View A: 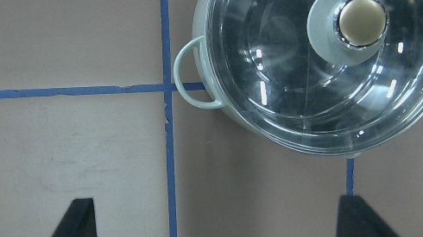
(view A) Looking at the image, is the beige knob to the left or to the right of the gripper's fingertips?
Right.
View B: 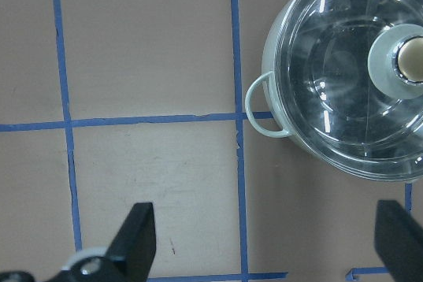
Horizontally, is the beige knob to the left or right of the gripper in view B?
Right.
